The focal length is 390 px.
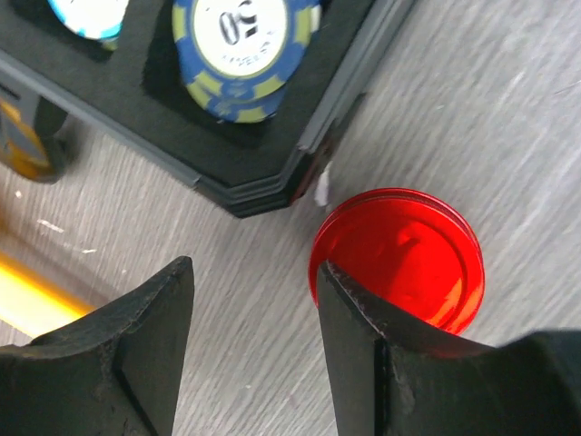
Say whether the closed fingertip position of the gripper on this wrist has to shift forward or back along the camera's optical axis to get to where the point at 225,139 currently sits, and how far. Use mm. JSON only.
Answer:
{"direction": "back", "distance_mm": 38}

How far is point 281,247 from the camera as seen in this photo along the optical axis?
0.168 meters

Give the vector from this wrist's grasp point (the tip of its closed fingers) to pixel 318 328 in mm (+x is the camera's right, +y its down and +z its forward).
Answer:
(26, 28, 24)

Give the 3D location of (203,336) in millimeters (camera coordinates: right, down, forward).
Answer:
(-43, 58, 190)

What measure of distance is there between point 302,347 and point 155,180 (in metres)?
0.101

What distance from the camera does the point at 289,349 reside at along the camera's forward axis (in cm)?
17.9

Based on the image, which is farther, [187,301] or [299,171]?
[187,301]

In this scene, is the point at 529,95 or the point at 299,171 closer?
the point at 299,171

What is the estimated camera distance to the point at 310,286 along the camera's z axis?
15.5 cm

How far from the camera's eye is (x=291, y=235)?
166 millimetres

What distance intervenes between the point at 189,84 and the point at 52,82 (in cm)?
4.4

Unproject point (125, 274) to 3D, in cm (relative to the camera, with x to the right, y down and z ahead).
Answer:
(-8.4, 2.9, 19.3)

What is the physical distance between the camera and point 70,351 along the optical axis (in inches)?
2.43

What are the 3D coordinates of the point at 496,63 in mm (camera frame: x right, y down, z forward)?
(67, -51, 134)

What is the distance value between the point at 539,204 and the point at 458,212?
0.083 ft

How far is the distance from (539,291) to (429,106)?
7.7cm

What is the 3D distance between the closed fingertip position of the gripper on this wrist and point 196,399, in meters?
0.097

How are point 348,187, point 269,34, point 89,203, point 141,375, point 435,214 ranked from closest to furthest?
1. point 141,375
2. point 269,34
3. point 435,214
4. point 348,187
5. point 89,203

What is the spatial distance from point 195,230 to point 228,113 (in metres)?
0.073

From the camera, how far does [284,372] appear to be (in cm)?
18.2

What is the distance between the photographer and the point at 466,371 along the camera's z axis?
0.046 m

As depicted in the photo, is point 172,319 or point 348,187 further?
point 348,187

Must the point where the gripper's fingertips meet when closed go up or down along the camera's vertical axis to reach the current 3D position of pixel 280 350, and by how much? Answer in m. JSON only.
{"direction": "down", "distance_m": 0.041}

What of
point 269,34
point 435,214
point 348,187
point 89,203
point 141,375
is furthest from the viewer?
point 89,203

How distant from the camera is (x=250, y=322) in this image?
18.1 centimetres

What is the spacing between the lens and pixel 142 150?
0.373 ft

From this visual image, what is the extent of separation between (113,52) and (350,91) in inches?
2.75
